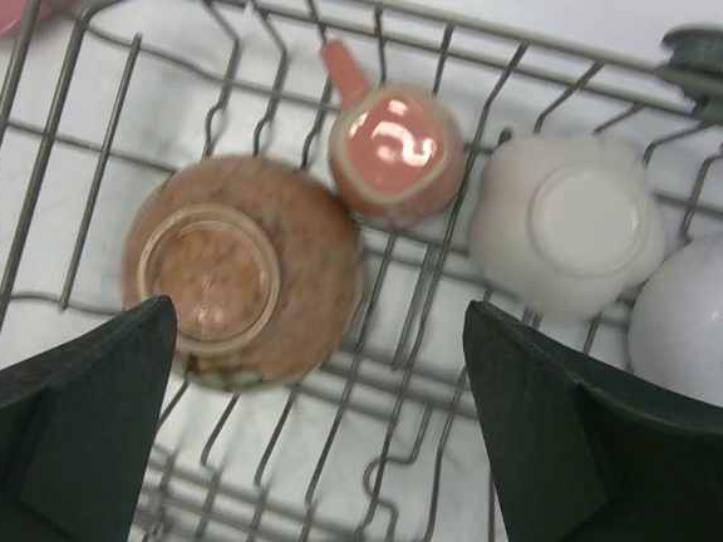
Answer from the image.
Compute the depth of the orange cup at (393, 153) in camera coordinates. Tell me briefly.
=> The orange cup at (393, 153) is at a depth of 0.207 m.
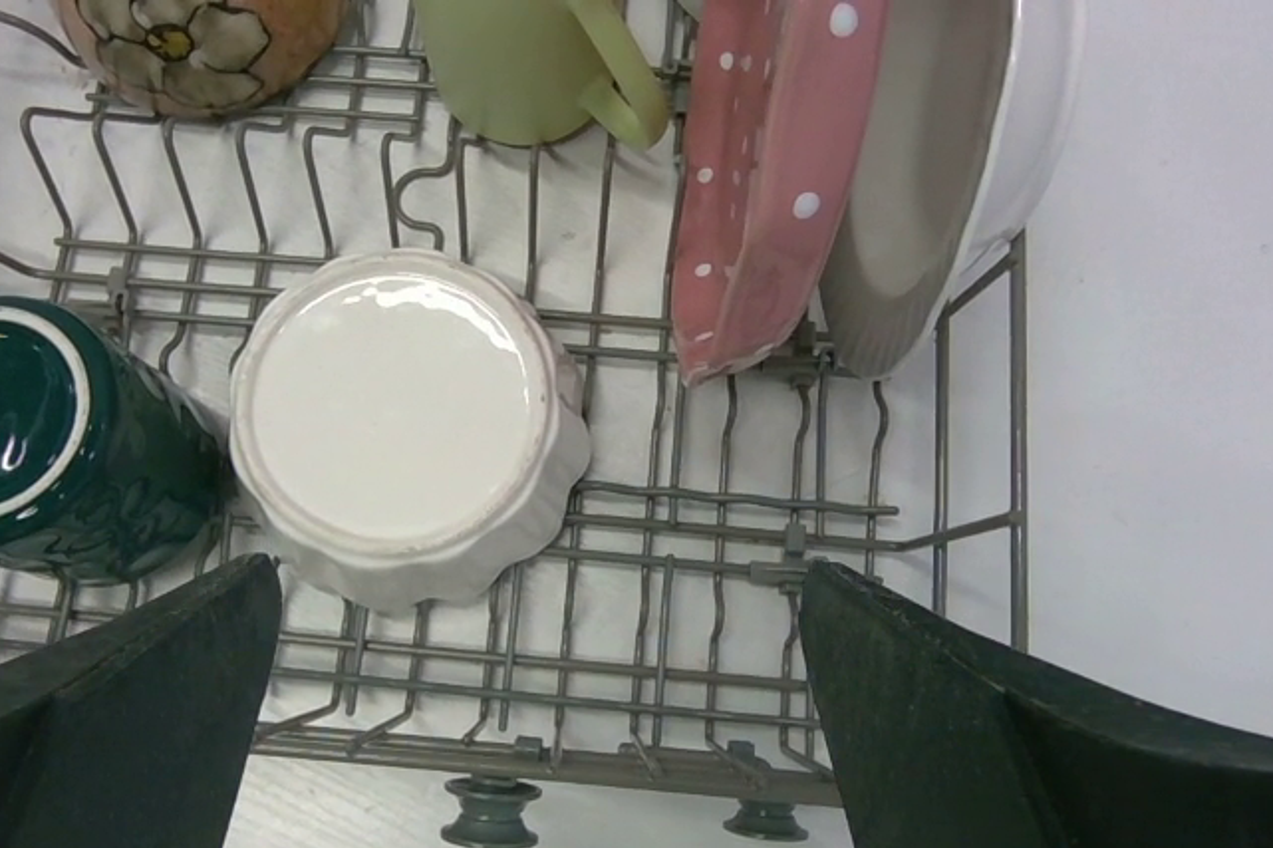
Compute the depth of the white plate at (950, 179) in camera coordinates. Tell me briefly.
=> The white plate at (950, 179) is at a depth of 0.237 m.
